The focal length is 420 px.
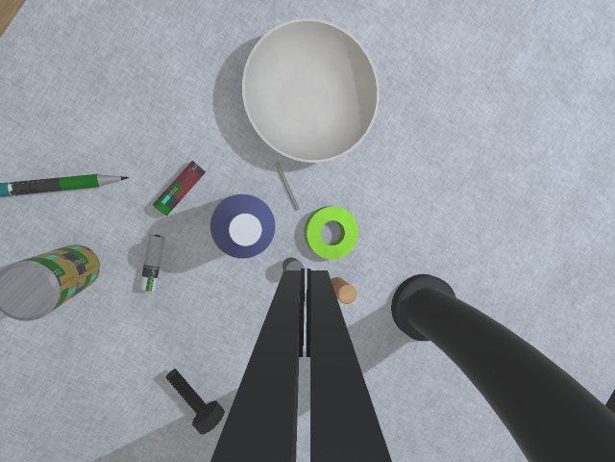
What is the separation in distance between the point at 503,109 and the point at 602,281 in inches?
12.24

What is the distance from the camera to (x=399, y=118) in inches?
21.94

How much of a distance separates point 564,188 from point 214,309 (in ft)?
1.734

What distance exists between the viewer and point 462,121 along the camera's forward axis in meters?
0.576

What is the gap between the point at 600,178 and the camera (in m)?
0.628

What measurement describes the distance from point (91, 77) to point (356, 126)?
313mm

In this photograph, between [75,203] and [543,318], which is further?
[543,318]

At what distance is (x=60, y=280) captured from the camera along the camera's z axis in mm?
375

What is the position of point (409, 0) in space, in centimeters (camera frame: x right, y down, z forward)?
(13.4, -30.0, 54.7)

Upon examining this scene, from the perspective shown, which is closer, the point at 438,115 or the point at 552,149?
the point at 438,115

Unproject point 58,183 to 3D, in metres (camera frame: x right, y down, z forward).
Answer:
(-0.279, -0.053, 0.468)

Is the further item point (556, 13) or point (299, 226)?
point (556, 13)

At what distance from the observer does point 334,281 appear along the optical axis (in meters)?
0.539

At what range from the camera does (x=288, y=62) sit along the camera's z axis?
0.515 m

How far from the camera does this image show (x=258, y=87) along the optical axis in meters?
0.501

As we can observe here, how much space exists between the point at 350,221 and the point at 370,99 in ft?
0.499

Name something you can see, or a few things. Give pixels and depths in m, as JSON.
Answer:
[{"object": "bottle", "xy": [242, 225], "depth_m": 0.387}, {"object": "cylinder", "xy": [344, 291], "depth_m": 0.507}, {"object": "can", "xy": [46, 281], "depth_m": 0.365}, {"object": "cap", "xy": [292, 264], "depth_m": 0.512}, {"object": "battery", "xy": [179, 188], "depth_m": 0.489}]

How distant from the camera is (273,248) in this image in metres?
0.538
